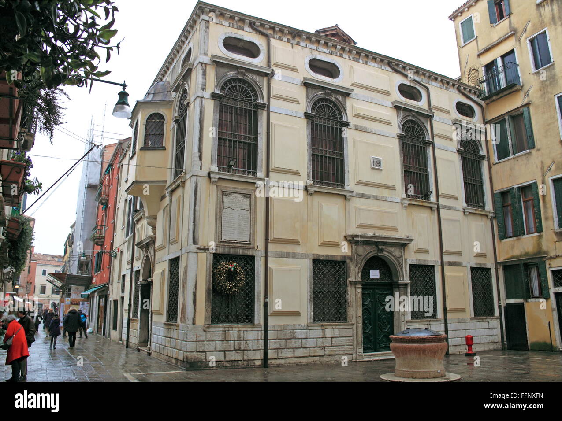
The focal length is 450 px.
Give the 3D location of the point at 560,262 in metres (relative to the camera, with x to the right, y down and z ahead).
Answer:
(9.91, 1.83, 15.81)

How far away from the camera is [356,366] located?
12.9 metres

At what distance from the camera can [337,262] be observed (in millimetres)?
14337

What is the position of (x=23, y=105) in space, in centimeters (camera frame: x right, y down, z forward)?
(-485, -197, 836)

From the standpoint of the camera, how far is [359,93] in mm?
16075

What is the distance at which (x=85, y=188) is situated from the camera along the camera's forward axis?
1730 inches

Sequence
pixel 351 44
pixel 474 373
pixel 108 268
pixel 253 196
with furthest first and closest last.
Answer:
pixel 108 268 > pixel 351 44 > pixel 253 196 > pixel 474 373

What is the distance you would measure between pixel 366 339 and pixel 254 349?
3.93 metres

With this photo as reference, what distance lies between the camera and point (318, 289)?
1384 cm

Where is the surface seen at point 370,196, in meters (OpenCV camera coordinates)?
(3.09, -0.48, 15.31)

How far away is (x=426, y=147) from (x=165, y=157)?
388 inches

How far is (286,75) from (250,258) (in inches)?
245

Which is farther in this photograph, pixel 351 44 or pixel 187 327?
pixel 351 44

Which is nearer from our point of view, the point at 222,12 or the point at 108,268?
the point at 222,12

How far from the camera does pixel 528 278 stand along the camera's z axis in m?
17.0

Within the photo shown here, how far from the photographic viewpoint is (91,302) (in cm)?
3365

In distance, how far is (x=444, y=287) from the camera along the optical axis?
16.1m

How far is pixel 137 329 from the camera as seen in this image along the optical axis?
17600mm

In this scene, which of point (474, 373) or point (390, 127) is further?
point (390, 127)

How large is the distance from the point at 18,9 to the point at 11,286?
3136 centimetres

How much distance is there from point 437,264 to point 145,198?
10723mm

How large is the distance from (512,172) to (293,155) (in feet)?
31.7

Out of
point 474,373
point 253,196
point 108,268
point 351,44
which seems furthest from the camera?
point 108,268
